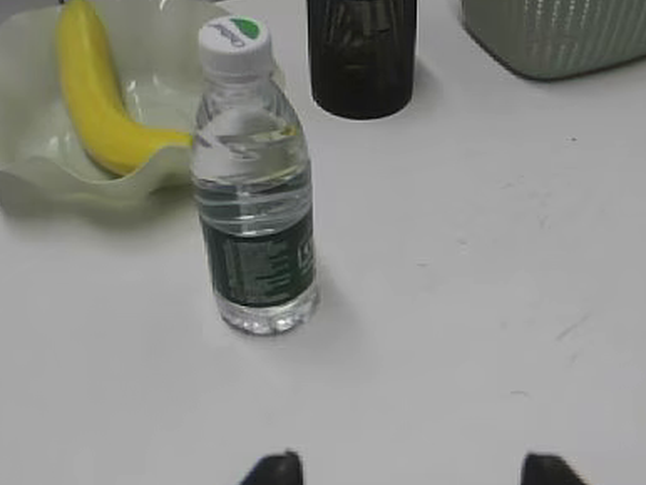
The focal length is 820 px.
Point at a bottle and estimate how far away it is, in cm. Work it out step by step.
Position in the image: (250, 154)
Opposite edges: (195, 183), (309, 166)
Apparent span = sqrt((309 - 195)^2 + (183 - 166)^2) = 115 px
True span: about 5.3 cm
Depth = focal length * true span / apparent span = 820 * 5.3 / 115 = 37.8 cm
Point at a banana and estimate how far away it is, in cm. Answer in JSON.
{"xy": [119, 142], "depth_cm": 51.9}
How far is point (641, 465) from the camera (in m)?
0.40
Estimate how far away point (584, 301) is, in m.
0.48
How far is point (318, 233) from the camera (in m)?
0.51
